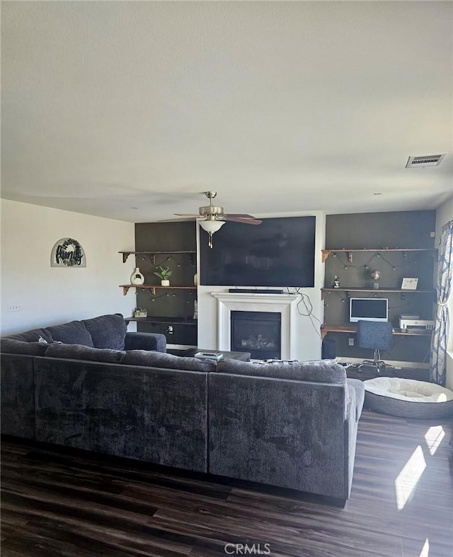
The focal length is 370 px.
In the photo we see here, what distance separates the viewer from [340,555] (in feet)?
6.74

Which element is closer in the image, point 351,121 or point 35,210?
point 351,121

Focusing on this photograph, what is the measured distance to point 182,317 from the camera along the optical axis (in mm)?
7211

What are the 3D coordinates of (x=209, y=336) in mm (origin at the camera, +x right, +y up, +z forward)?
(-316, -1053, 6672)

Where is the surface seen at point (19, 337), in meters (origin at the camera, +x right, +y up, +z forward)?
(-2.18, -0.62, 3.86)

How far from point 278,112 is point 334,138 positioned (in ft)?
2.03

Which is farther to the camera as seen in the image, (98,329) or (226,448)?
(98,329)

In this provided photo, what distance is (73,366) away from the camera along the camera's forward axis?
10.2 ft

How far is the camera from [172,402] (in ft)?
9.28

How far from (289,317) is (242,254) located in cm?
137

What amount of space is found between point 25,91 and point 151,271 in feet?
18.7

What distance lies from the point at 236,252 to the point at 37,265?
313 cm

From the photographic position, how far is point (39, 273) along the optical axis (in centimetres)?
505

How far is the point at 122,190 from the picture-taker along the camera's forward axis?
412cm

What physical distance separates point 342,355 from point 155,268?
3.93m

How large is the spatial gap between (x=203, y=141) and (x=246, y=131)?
35cm

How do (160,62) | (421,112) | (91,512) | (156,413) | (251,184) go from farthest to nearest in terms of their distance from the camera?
(251,184) > (156,413) > (91,512) > (421,112) > (160,62)

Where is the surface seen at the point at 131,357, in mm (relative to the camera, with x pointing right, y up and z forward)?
(-786, -651, 3018)

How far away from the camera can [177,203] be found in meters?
5.03

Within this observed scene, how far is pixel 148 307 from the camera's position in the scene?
7.54m

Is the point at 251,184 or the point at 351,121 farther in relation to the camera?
the point at 251,184

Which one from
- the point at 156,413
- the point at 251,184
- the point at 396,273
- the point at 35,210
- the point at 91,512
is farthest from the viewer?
the point at 396,273

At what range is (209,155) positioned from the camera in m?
2.84
